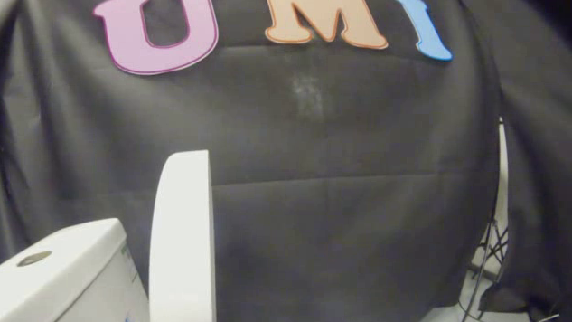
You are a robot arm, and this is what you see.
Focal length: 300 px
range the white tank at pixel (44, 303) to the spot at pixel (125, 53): 69.6 centimetres
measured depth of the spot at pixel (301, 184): 72.9 centimetres
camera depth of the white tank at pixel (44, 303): 16.0 centimetres
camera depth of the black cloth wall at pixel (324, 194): 74.3 centimetres
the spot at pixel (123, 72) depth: 64.4 centimetres
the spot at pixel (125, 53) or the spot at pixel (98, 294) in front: The spot at pixel (98, 294)
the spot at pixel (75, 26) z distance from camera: 60.3 centimetres
